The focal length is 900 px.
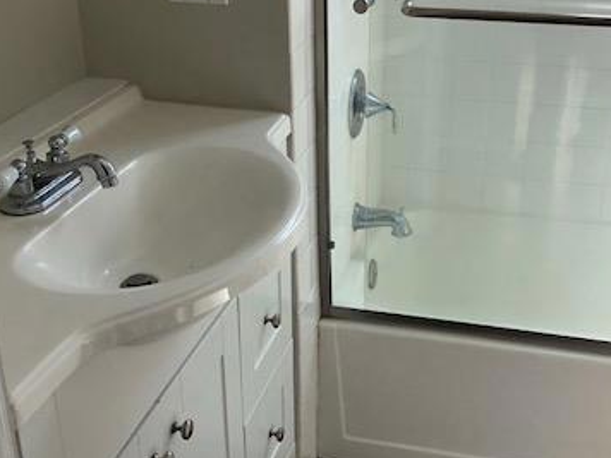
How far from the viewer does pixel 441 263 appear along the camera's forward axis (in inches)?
92.9

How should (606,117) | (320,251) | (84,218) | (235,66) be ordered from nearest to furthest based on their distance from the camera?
(84,218) < (235,66) < (320,251) < (606,117)

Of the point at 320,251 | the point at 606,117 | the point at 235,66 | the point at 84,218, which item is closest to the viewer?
the point at 84,218

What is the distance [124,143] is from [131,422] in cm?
58

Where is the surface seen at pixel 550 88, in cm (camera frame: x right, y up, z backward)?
(66, 38, -240)

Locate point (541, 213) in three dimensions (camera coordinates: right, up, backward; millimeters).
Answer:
(641, 42, -2422)

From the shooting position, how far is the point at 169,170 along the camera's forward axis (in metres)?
1.55

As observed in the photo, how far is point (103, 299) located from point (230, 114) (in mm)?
729

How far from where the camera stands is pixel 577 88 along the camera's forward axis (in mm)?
2382

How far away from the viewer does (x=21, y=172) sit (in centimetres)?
131

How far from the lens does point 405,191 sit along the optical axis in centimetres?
247

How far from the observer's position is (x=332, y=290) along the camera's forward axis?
2073 millimetres

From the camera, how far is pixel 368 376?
2.09 meters

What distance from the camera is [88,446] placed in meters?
1.09

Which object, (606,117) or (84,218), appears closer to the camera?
(84,218)

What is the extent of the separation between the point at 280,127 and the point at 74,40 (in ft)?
1.48

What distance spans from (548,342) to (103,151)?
1.04 m

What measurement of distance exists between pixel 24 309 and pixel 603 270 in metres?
1.66

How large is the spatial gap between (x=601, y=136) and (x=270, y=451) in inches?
49.7

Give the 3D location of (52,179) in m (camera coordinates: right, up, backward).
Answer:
(-0.37, 0.07, -1.33)

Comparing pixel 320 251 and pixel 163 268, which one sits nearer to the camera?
pixel 163 268

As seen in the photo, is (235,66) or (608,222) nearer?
(235,66)

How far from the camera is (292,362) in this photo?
193cm
